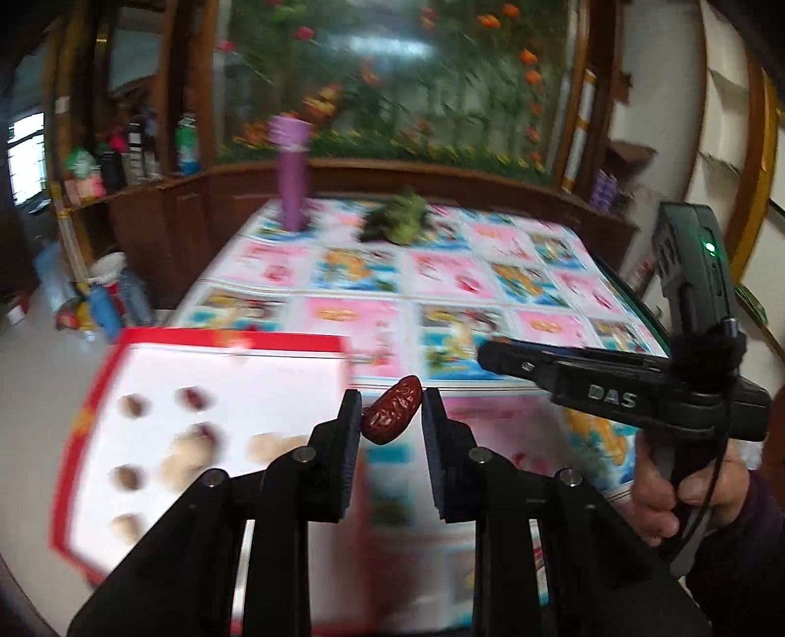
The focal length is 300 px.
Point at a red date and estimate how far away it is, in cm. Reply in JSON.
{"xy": [392, 411], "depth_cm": 10.8}
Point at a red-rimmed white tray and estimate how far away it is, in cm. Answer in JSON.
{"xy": [221, 372], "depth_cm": 25.7}
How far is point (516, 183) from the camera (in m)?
1.237
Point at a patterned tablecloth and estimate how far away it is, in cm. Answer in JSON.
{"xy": [442, 274], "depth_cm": 45.1}
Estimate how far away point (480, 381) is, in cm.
29.7
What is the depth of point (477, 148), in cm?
122.4
